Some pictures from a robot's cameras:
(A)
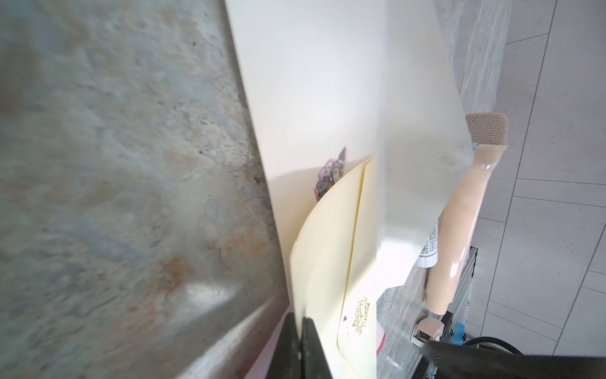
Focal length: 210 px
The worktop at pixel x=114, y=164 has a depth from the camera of 0.06 m.
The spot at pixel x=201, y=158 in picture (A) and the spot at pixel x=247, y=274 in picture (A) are 0.05 m apart.
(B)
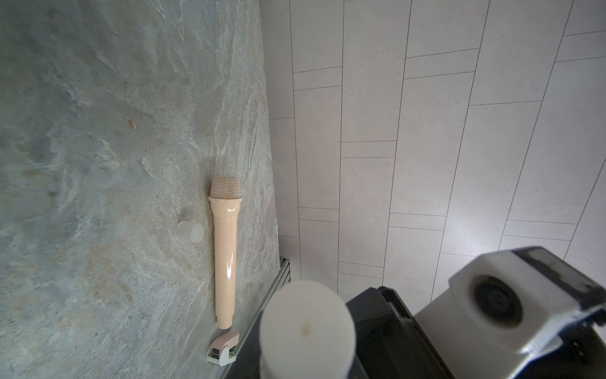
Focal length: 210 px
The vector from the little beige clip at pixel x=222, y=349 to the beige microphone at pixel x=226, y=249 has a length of 0.15 m.
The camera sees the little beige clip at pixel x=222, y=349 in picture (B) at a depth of 0.34 m.
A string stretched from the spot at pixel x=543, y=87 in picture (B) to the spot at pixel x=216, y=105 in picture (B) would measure 0.61 m.
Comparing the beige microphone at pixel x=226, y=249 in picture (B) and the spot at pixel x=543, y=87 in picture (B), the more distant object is the spot at pixel x=543, y=87 in picture (B).
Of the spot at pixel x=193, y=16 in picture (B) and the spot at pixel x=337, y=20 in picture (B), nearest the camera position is the spot at pixel x=193, y=16 in picture (B).
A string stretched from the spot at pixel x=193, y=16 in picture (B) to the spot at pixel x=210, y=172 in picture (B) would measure 0.19 m.
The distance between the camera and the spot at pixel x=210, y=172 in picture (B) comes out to 0.33 m.
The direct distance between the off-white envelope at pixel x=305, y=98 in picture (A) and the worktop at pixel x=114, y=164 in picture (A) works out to 0.07 m.
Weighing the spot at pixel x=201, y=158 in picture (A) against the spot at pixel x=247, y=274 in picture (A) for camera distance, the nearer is the spot at pixel x=201, y=158 in picture (A).
